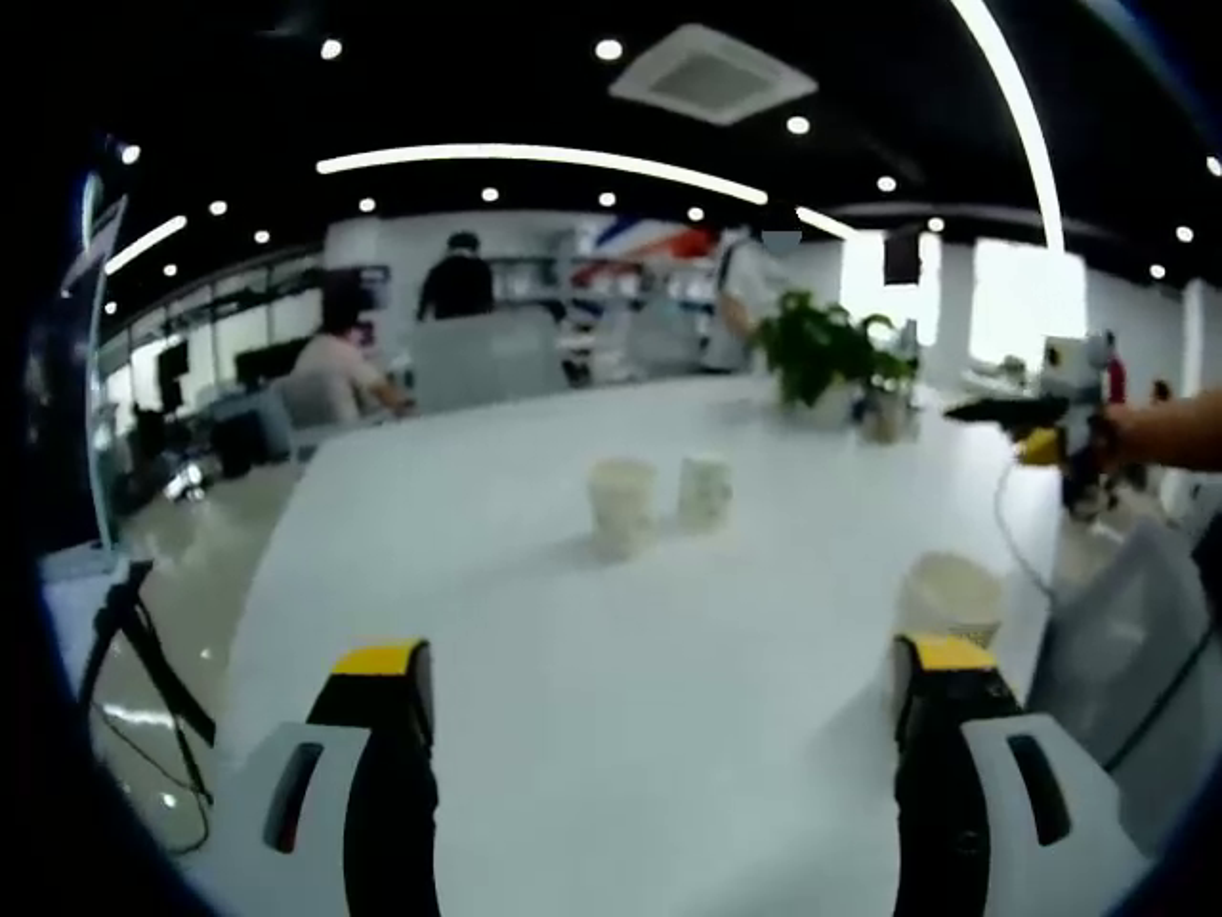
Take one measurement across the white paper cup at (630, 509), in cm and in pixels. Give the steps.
Actual size ≈ 5.7 cm
Edge pixels: (592, 509), (652, 509)
Size in pixels = 652 - 592 = 60 px
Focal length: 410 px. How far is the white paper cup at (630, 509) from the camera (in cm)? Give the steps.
Depth = focal length × actual size / size in pixels = 410 × 5.7 / 60 = 39.0 cm
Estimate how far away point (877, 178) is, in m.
3.217
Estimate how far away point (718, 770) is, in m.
0.191
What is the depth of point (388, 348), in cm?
252.0
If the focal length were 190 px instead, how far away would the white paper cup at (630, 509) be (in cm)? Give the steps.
Depth = focal length × actual size / size in pixels = 190 × 5.7 / 60 = 18.1 cm
